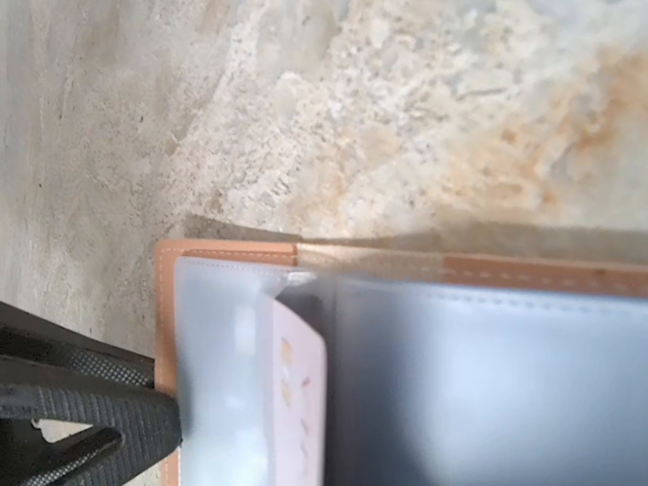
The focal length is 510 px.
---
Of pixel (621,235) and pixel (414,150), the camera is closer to pixel (621,235).
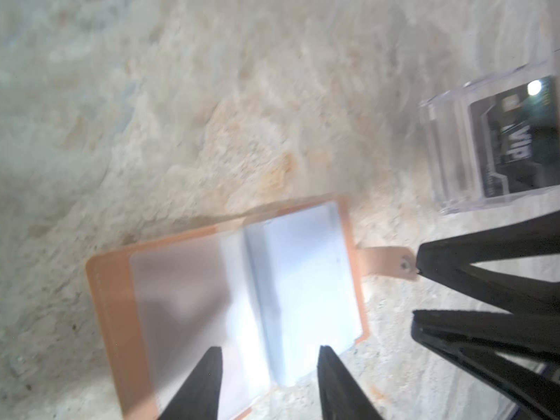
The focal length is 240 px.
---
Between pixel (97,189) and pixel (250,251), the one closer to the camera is pixel (97,189).
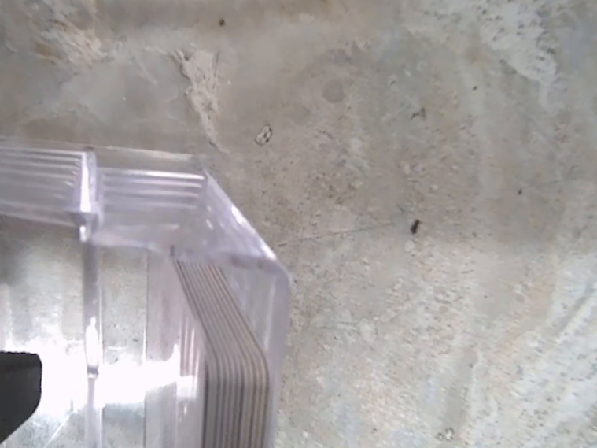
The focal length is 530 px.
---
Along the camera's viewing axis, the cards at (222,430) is 73 mm out.
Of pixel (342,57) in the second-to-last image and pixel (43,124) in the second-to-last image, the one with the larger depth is pixel (342,57) in the second-to-last image.
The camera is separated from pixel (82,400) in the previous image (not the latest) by 97 mm.
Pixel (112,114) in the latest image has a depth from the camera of 134 mm.
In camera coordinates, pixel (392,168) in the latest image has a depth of 139 mm.
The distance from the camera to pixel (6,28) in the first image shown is 384 mm.
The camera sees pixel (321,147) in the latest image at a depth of 137 mm.
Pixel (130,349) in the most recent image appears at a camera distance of 152 mm.
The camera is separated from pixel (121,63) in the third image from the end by 205 mm.
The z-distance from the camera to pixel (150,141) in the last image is 136 mm.
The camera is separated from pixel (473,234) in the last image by 144 mm.
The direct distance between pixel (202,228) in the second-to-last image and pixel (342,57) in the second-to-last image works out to 159 mm.
